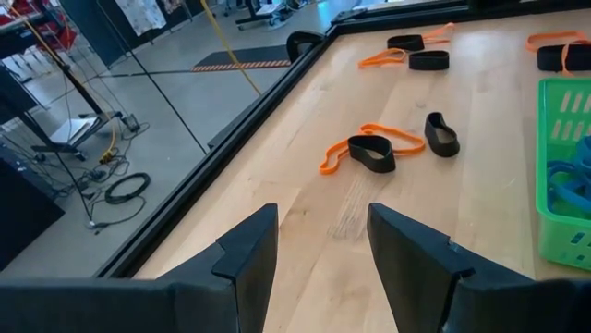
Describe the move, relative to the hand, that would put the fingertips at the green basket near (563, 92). Right by 202mm, then up by 32mm, then forward by 148mm.
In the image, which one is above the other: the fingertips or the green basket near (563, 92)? The green basket near (563, 92).
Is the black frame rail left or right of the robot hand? Left.
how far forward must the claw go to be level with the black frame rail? About 225mm.
